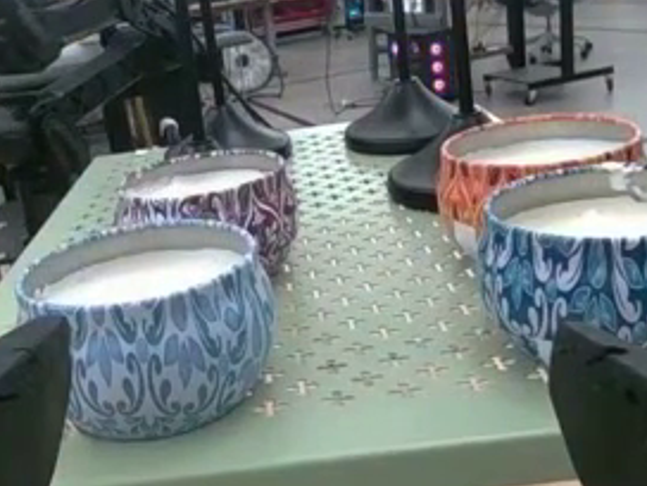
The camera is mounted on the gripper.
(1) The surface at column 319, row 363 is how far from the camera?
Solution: 20.0 cm
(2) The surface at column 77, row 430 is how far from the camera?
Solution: 17.8 cm
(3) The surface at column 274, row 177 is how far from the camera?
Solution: 24.8 cm
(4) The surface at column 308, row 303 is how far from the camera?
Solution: 23.3 cm
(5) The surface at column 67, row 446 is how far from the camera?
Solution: 17.2 cm
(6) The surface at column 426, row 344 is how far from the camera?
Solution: 20.4 cm
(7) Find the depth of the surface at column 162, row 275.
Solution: 18.5 cm
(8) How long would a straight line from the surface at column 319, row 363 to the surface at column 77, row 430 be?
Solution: 6.2 cm
